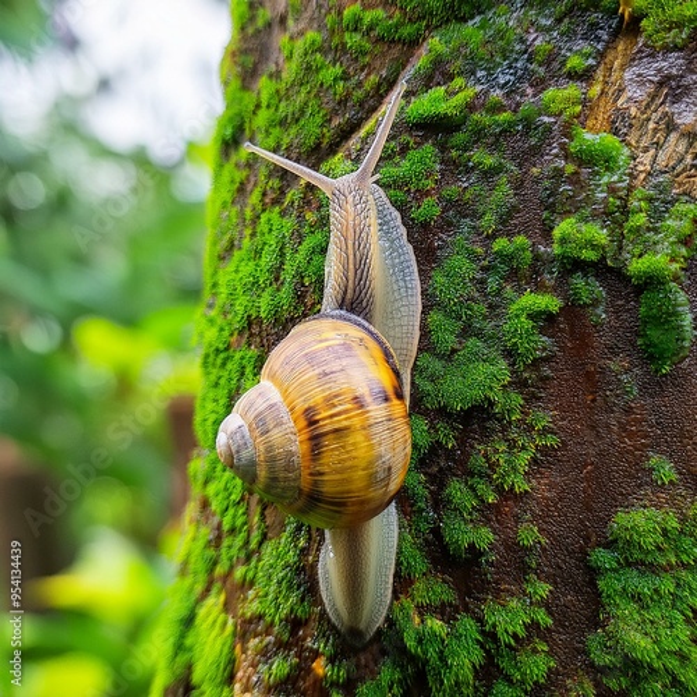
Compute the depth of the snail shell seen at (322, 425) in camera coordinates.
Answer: 13.9 cm
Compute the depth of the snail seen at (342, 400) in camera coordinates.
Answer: 13.9 cm
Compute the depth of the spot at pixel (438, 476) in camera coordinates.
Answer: 15.6 cm
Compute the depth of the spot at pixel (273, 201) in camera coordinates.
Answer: 18.0 cm
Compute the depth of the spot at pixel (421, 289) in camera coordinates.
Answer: 16.1 cm
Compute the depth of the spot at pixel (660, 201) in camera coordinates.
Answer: 14.7 cm
